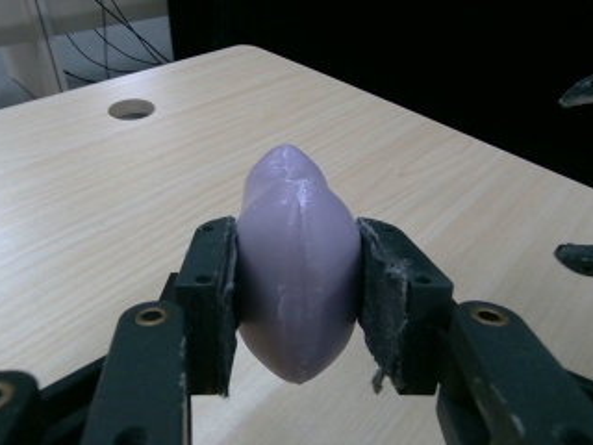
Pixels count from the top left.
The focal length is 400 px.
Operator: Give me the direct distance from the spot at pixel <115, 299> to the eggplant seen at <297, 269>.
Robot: about 202 mm
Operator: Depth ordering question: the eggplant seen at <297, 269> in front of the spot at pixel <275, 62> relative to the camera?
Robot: yes
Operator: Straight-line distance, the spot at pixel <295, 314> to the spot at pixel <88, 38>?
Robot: about 2267 mm
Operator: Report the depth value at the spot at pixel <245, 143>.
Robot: about 406 mm
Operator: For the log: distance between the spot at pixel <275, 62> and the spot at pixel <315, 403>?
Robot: about 502 mm
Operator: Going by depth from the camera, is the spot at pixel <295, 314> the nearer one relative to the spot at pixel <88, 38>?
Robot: yes
